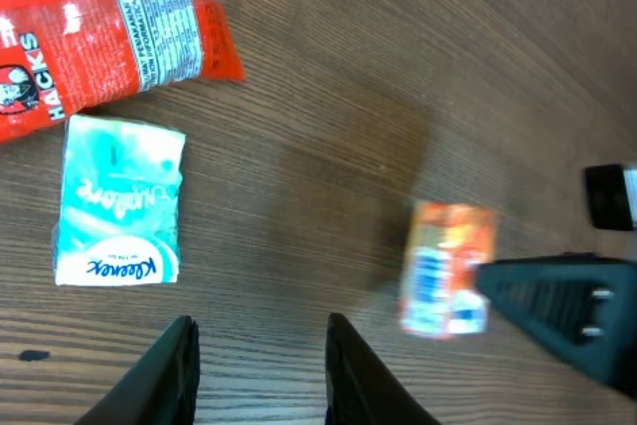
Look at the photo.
Operator: Give the two-axis move, ignoring depth, that centers the gripper on the red snack bag seen at (38, 27).
Robot: Move the gripper 8.2 cm to the left and 5.3 cm up.
Operator: Looking at this frame, should the TCP go left to align with the packet seen at (116, 230)? (yes/no)
Robot: Yes
Operator: In the direction the gripper is pointing, how far off is the red snack bag seen at (38, 27)?
Robot: About 9.8 cm.
